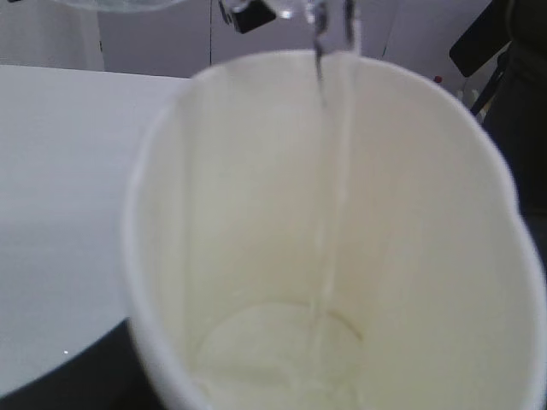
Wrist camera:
> I'd like the distance from the camera to the point at (406, 43).
[1] 73.4 in
[2] 355.1 in
[3] 161.5 in
[1] 73.4 in
> depth check: the point at (17, 213) beyond the point at (199, 45)?
[1] Yes
[2] No
[2] No
> distance camera the point at (35, 219)
[1] 7.2 in
[2] 11.0 in
[3] 4.7 in
[2] 11.0 in
> Could you estimate how far the point at (5, 205) is from the camera?
[1] 2.5 in
[2] 11.3 in
[3] 5.3 in
[2] 11.3 in
> From the camera, how far is the point at (211, 37)?
[1] 60.1 in
[2] 227.3 in
[3] 116.8 in
[4] 30.9 in
[1] 60.1 in
